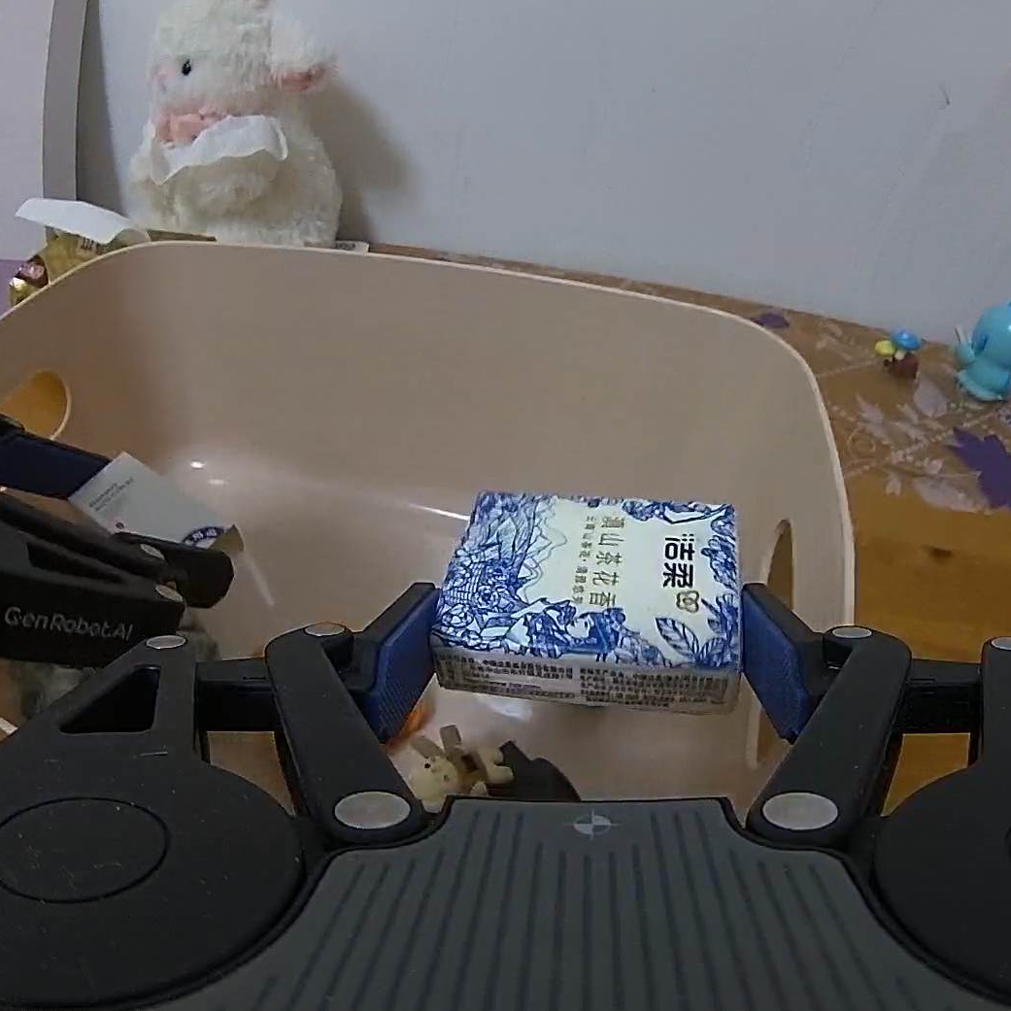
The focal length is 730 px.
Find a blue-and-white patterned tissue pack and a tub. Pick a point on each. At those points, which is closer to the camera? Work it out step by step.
Blue-and-white patterned tissue pack: pixel (591, 587), depth ≈ 13.4 cm
Tub: pixel (441, 344), depth ≈ 27.3 cm
Comparison: 13.4 < 27.3
Answer: blue-and-white patterned tissue pack
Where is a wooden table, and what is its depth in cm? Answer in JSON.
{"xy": [985, 528], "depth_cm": 34.5}
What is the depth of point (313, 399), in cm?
29.8
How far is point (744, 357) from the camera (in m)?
0.242
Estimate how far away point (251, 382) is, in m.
0.299
